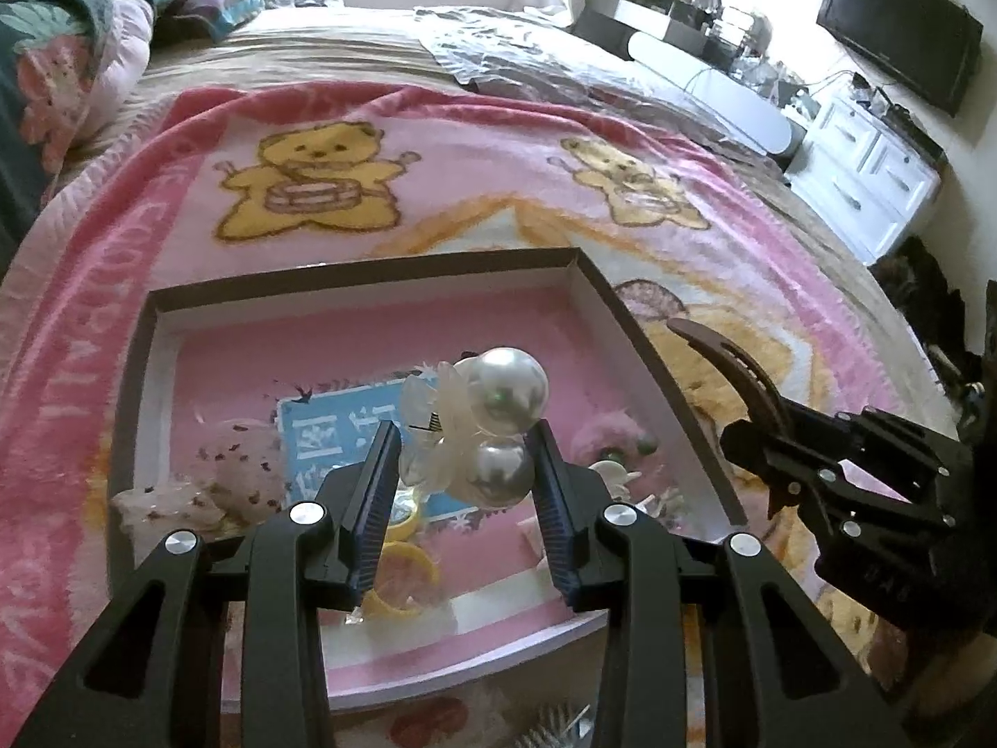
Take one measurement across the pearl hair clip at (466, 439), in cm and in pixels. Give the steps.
Real span: about 4.0 cm
Edges: (456, 499), (482, 354)
Apparent span = sqrt((482 - 456)^2 + (499 - 354)^2) = 147 px
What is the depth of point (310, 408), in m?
0.224
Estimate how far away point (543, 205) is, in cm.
40.7
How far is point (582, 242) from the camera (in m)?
0.381
